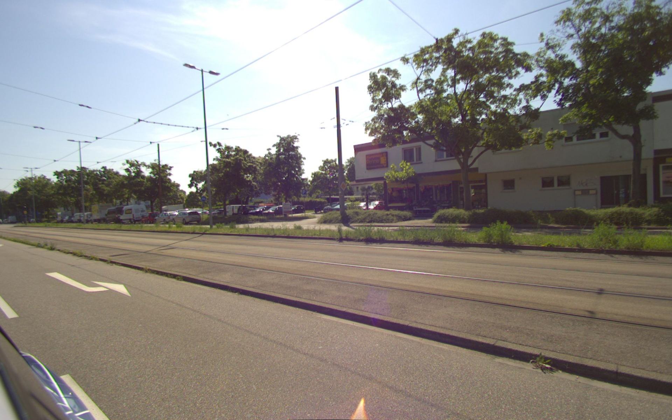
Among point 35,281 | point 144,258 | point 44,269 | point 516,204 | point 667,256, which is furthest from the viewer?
point 516,204

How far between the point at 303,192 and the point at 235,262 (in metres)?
31.0

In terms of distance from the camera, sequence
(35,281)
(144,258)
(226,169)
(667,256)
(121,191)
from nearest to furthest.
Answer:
(667,256) < (35,281) < (144,258) < (226,169) < (121,191)

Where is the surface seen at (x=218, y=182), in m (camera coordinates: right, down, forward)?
(-13.34, -3.00, 41.48)

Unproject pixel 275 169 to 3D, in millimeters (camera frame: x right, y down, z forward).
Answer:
(-6379, -4456, 40520)

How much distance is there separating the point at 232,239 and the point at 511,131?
14399 millimetres

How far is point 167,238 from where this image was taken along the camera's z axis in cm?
2102

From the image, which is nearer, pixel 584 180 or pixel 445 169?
pixel 584 180

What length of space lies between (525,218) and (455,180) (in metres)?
12.3

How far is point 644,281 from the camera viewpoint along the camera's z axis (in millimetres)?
5671

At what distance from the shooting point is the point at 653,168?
21.9 m

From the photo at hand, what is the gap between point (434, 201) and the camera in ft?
102

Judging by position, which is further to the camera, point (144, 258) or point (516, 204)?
point (516, 204)

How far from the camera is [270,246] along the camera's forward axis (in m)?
13.8

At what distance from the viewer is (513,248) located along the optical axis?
962 cm

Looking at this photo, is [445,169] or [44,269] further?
[445,169]

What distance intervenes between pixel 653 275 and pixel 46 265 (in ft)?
52.2

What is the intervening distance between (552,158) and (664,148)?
218 inches

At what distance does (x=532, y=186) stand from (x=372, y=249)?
2071 cm

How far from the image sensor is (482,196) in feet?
96.8

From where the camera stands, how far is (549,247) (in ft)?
29.7

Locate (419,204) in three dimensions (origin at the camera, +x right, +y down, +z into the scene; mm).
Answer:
(7067, -317, 27978)

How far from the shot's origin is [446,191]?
31.4 metres
